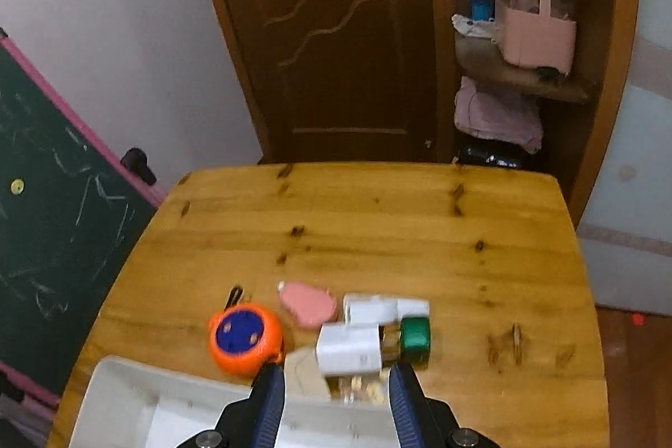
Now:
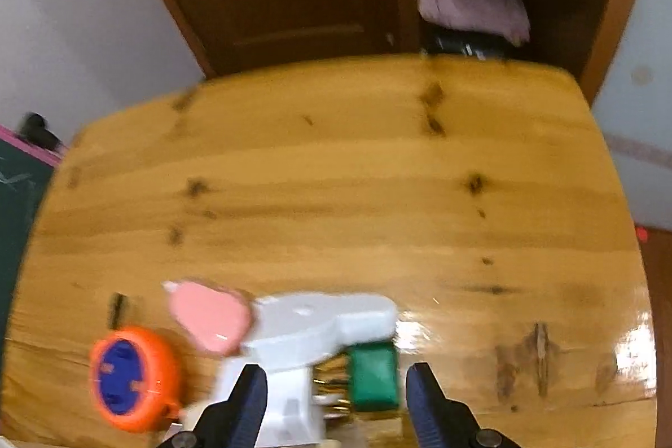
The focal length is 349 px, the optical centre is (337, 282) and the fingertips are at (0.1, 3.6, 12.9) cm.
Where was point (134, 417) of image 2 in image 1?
[246, 357]
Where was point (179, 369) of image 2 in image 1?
[281, 334]
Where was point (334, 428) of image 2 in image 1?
[388, 367]
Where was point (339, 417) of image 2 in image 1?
[390, 360]
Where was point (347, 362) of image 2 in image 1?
[398, 328]
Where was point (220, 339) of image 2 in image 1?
[316, 316]
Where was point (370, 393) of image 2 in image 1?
[413, 343]
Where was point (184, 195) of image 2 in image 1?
[287, 234]
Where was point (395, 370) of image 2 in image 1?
[428, 336]
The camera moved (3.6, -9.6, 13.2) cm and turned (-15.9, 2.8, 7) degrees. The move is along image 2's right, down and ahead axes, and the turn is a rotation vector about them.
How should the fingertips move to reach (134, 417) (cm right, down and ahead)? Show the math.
In image 1: (246, 357)
Lens distortion: too large to triangulate
Depth by eye ≈ 18.8 cm
Right of the camera ≈ -13.4 cm
Down from the camera ≈ 8.9 cm
Offset = (right, down, depth) - fingertips = (-13.4, 8.9, 18.8) - (0.1, 3.6, 12.9) = (-13.5, 5.3, 5.9) cm
If I closed now, would that point be between the fingertips? no
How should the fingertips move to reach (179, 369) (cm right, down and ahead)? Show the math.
In image 1: (281, 334)
Lens distortion: large, but it has little effect on this depth
Without the rotation = (281, 334) rotated by (15.9, -2.8, -7) degrees = (264, 244)
Parallax in y = 244 - 369 = -125 px
Pixels from centre = 244 - 282 = -38 px
Depth = (focal length * move down - pixels from centre * move ahead) / parallax = (349 * (-9.6) - (-38) * 13.2) / (-125) = (-3350.4 - (-501.6)) / (-125) = -2848.8 / (-125) = 22.8 cm
Right of the camera ≈ -11.4 cm
Down from the camera ≈ 6.3 cm
Offset = (right, down, depth) - fingertips = (-11.4, 6.3, 22.8) - (0.1, 3.6, 12.9) = (-11.5, 2.7, 9.9) cm
If I closed now, would that point be between the fingertips? no
